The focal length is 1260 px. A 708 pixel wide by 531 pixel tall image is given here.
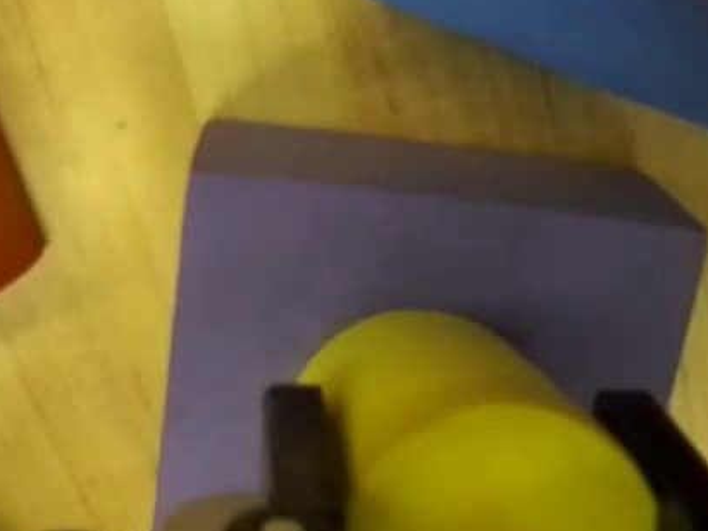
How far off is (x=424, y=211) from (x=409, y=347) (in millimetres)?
26

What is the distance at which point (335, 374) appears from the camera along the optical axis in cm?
17.4

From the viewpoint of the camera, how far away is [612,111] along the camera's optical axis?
22.0cm

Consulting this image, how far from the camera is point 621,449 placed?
0.15 meters

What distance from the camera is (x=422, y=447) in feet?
0.47

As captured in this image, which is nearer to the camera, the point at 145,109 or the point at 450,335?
the point at 450,335

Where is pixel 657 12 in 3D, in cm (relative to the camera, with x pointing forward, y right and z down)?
(17.8, 4.1, -3.4)

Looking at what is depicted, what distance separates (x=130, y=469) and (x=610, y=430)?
0.353 feet

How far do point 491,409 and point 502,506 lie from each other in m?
0.01

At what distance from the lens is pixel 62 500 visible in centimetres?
24.0

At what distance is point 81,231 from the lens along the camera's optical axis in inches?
8.79

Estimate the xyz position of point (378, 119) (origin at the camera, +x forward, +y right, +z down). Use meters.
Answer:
(0.219, 0.004, -0.025)

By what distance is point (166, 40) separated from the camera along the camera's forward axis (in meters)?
0.21

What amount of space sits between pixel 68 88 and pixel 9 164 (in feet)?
0.05

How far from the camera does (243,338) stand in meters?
0.19

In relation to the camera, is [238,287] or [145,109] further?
[145,109]

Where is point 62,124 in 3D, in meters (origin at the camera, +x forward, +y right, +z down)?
(0.217, -0.051, -0.024)

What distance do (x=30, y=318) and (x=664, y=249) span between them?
112 millimetres

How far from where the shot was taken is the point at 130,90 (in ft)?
0.71

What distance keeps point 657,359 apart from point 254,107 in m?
0.08
